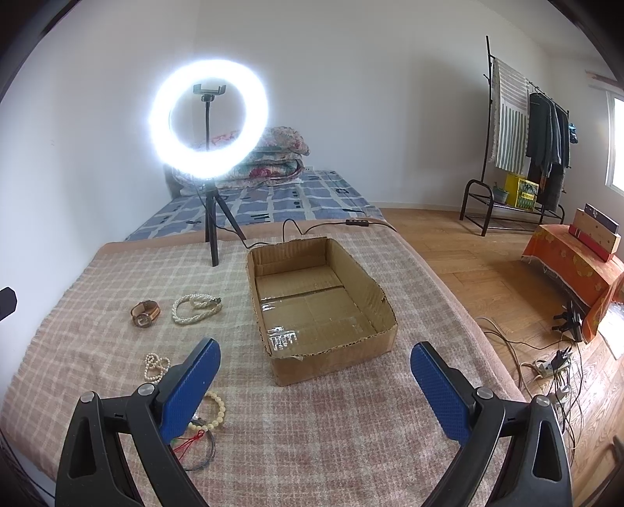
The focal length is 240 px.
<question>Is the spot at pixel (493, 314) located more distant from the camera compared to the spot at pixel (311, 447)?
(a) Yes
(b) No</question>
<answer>(a)</answer>
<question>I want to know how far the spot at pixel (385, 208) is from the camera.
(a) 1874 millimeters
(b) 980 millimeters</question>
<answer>(a)</answer>
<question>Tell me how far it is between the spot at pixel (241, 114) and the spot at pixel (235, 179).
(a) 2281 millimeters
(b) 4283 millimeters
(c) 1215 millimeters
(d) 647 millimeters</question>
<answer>(d)</answer>
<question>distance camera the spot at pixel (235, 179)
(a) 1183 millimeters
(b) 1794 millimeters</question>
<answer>(a)</answer>
